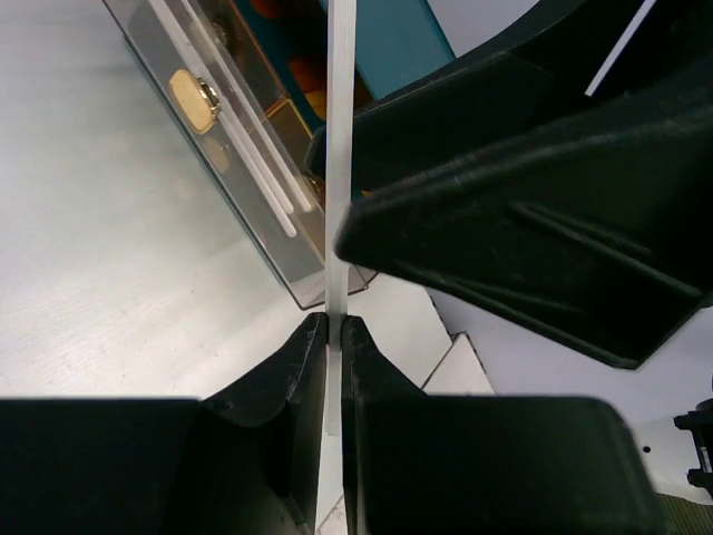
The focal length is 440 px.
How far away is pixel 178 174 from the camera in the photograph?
472mm

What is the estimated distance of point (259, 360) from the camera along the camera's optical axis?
47.9cm

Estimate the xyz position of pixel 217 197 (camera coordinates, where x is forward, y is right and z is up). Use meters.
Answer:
(0.500, -0.155, 0.088)

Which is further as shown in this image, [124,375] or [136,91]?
[136,91]

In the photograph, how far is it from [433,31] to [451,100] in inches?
17.78

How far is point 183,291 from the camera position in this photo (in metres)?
0.438

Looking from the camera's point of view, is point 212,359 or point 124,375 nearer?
point 124,375

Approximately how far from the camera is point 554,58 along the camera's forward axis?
0.394 ft

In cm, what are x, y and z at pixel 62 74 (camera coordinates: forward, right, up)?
(41.1, -27.7, 19.1)

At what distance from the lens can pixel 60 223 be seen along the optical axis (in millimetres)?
373

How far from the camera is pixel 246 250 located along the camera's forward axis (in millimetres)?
510

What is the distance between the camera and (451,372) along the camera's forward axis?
0.745 m

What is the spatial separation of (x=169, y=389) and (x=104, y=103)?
0.292 m

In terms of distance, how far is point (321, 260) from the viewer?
47.6 centimetres

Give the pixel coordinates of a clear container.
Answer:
(284, 262)

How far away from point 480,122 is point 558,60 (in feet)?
0.086

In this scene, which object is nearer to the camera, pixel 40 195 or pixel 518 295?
pixel 518 295

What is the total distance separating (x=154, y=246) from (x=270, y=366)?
380 millimetres
